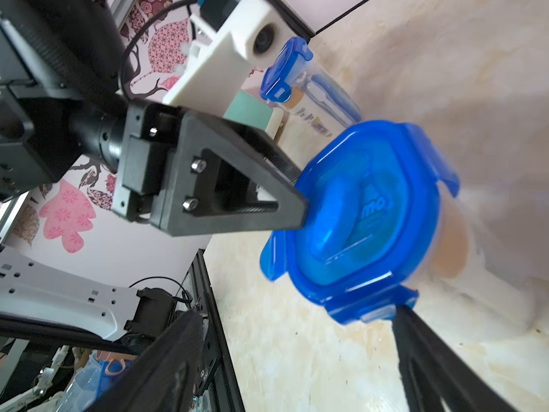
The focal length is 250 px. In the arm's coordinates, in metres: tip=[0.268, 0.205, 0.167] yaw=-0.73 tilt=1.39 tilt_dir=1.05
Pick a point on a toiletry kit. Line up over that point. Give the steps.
Toiletry kit: pixel (304, 110)
Going straight down, the gripper lands at: (481, 390)
Offset right in the image ≈ -0.046 m
Offset up in the image ≈ 0.287 m
Image right, in the arm's axes = (cos(yaw), sin(yaw)) = (cos(-0.73), sin(-0.73)) = (0.745, -0.667)
Image up, in the arm's axes = (-sin(yaw), cos(yaw)) = (0.667, 0.745)
Move = offset right × image right + offset up × image up = -0.046 × (0.745, -0.667) + 0.287 × (0.667, 0.745) = (0.157, 0.244) m
Target = tip + move = (0.268, 0.205) + (0.157, 0.244) = (0.425, 0.449) m
Length of the move = √(0.157² + 0.244²) = 0.290 m
Lined up before moving (within 0.02 m)? 0.290 ≥ 0.02, so no
